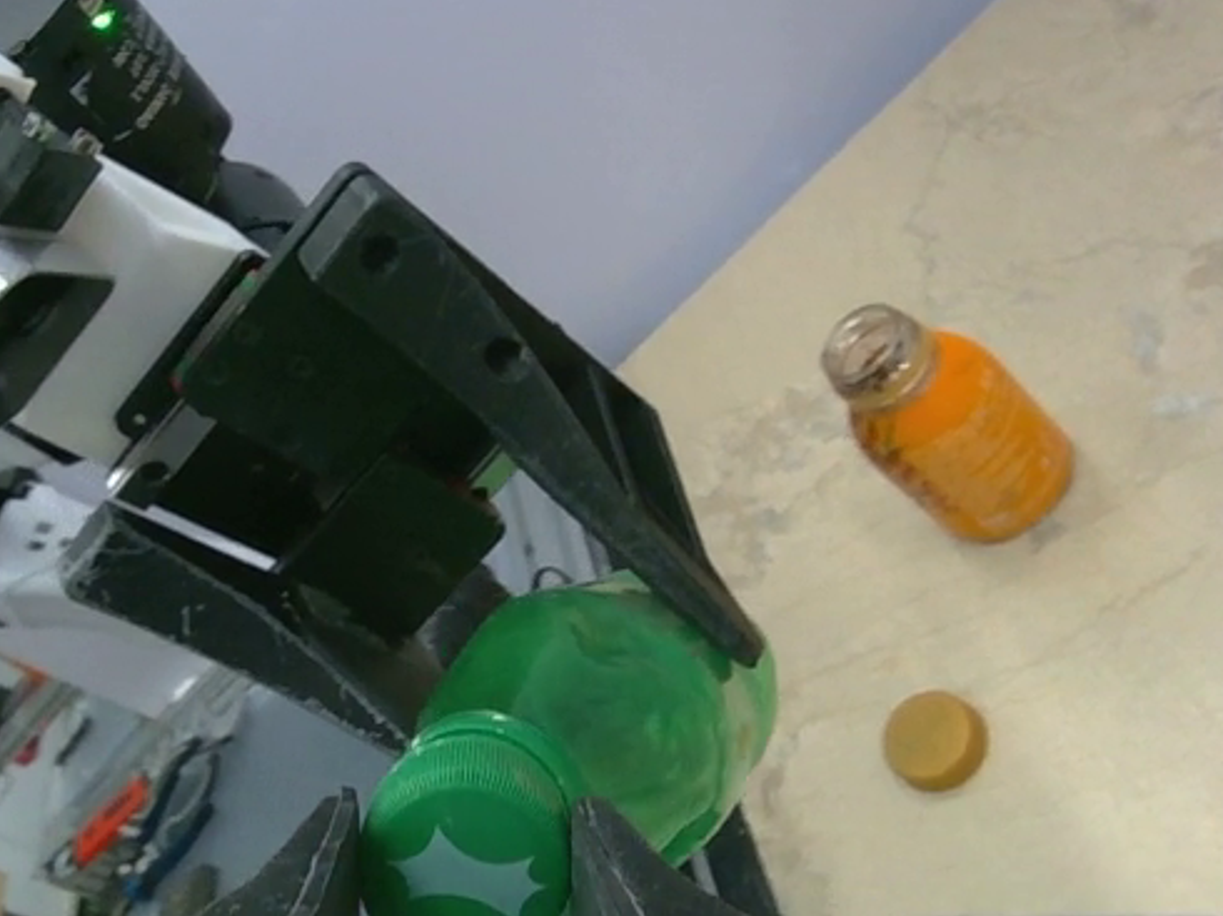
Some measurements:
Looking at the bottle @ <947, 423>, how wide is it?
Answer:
5.9 centimeters or so.
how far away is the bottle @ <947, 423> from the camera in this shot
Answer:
Somewhere near 41.9 centimeters.
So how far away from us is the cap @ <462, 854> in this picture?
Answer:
Roughly 13.0 centimeters from the viewpoint.
